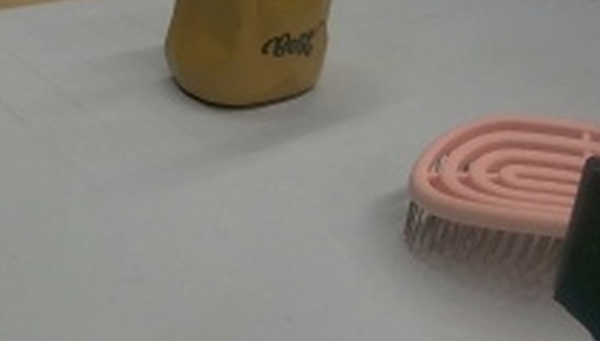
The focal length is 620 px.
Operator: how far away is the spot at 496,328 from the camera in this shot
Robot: 20.4 centimetres from the camera.
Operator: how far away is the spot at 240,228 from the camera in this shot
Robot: 22.8 centimetres from the camera.
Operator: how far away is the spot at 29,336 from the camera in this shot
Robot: 16.9 centimetres from the camera.
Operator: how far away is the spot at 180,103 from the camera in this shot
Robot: 31.1 centimetres from the camera.
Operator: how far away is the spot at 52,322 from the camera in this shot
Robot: 17.5 centimetres from the camera.
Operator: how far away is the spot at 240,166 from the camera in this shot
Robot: 26.7 centimetres from the camera.
